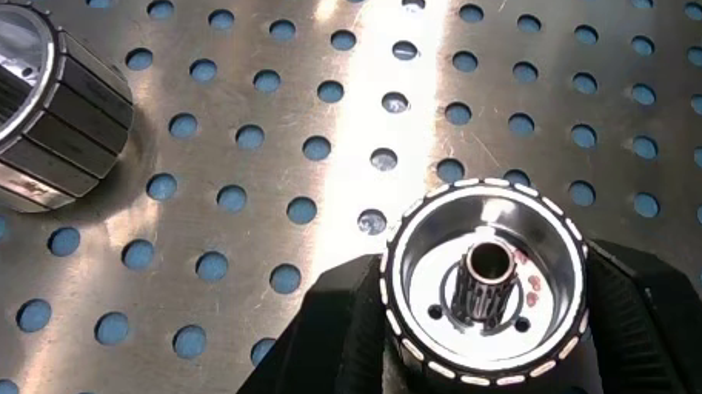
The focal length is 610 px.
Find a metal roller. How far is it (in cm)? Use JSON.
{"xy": [31, 114], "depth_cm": 10.7}
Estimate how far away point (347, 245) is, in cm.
12.5
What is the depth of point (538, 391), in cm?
11.1
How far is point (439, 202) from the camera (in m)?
0.106
